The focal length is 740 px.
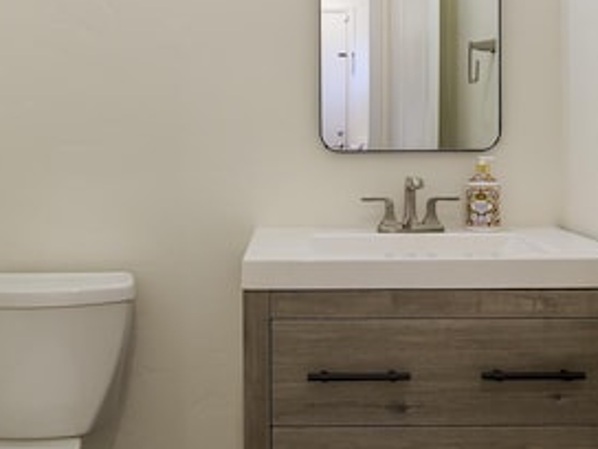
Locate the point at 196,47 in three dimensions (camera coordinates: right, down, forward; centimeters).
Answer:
(-26, -45, 185)

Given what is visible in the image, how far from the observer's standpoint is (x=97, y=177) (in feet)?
6.19

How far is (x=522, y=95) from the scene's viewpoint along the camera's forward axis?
1.87 metres

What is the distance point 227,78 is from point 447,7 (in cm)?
58

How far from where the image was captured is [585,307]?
1392mm

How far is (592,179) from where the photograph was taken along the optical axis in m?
1.67

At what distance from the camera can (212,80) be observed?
6.09 ft

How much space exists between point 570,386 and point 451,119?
74cm

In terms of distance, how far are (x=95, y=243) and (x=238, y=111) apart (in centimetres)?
49

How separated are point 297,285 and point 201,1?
84cm

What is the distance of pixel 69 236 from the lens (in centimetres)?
190

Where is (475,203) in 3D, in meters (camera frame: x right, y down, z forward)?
(0.44, -0.05, 1.81)

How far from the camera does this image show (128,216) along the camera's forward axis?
6.23 feet

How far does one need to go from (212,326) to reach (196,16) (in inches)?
30.8

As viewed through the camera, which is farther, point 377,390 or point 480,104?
point 480,104

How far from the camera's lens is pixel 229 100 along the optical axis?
1.86 metres

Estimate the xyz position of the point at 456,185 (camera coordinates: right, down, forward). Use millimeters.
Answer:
(404, -102, 1892)

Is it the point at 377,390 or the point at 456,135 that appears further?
the point at 456,135

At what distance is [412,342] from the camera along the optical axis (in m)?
1.41

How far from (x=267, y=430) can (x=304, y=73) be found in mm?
873

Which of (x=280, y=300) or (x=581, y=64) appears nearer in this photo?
(x=280, y=300)
